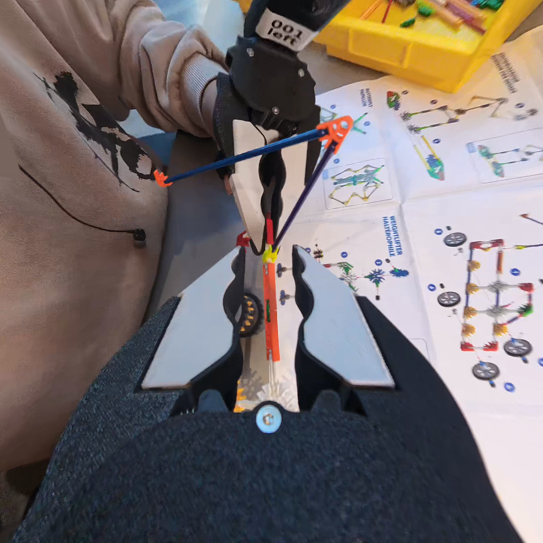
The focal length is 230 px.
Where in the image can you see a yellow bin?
[411, 50]

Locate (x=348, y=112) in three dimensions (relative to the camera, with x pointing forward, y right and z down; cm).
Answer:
(28.9, 9.8, -20.3)

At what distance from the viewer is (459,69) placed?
22.5cm

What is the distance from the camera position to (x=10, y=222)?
17.3 cm

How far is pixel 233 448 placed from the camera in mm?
47

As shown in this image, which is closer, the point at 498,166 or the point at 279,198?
the point at 279,198

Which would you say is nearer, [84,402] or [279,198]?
[84,402]

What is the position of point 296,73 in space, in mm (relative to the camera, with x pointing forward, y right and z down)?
(186, 20, -161)

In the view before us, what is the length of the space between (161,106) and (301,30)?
0.213 metres

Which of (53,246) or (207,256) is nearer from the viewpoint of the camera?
(53,246)

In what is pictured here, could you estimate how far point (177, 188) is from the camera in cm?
33.4

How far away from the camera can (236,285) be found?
0.335 ft

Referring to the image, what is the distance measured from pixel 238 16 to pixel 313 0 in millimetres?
439

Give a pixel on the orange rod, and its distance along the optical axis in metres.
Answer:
[270, 308], 0.171 metres

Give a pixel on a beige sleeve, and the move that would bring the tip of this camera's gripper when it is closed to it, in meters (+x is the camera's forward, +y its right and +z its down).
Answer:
(176,73), offset (0.091, -0.102, -0.197)

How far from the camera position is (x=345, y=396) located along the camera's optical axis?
6.4 centimetres

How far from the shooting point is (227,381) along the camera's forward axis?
0.236ft

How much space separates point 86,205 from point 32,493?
30.5cm

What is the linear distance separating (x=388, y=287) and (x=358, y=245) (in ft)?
0.167

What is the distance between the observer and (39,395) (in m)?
0.203

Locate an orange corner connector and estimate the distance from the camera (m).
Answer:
(336, 130), 0.115 m

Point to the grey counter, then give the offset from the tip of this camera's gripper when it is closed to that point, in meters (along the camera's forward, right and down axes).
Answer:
(200, 205), offset (0.159, -0.098, -0.076)
